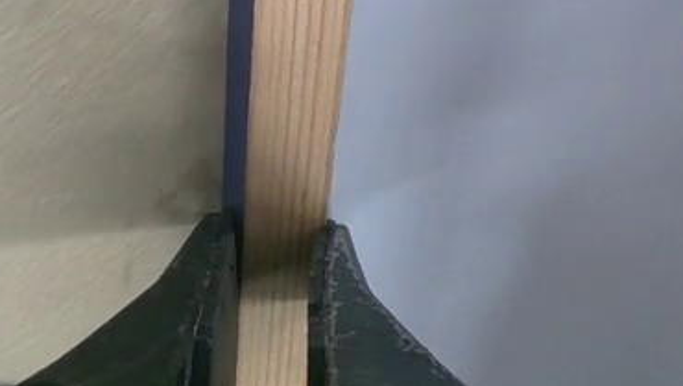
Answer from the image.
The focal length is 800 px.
Does the surface at (648,290) or the surface at (281,298) sit farther from the camera? Answer: the surface at (648,290)
How far into the scene is the surface at (59,220), counting from the camera? Use mm. Answer: about 145 mm
distance from camera to the surface at (163,200)? Use mm. Answer: about 150 mm
Estimate the real-world distance between the surface at (163,200) and the surface at (281,298). Use mm. Answer: about 29 mm
From the camera's point of view, is the surface at (80,196) more than 60 mm away? True or false? Answer: true
Guess how far the surface at (233,239) is from the lens. Use mm. Answer: about 134 mm
Quick check: how far is the surface at (648,290) from the surface at (244,148)? Use mm. Answer: about 136 mm
From this vantage point, how far off is the surface at (244,148)? Use mm. Answer: about 134 mm
